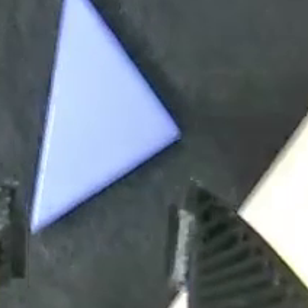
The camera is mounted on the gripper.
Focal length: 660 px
Give me the direct distance from pixel (37, 29) to the blue triangle seen at (96, 109). Measure in centimeters. Answer: 2.9
Can you measure pixel (131, 189) to pixel (32, 228) (centimeters)? Answer: 3.2
Straight-line distance, pixel (299, 45) to pixel (134, 60) (centimeters)? Answer: 4.4
what is distance of pixel (122, 236) to the camera
Measure in centimeters. Answer: 19.6
depth from camera for the blue triangle seen at (96, 109)
Measure in centimeters. Answer: 18.5
Guess how far pixel (299, 45) is from the lens. Measure in centimeters. Answer: 18.1
Tell me if pixel (32, 228) is beyond 8.3cm from the camera. True or false? Answer: true
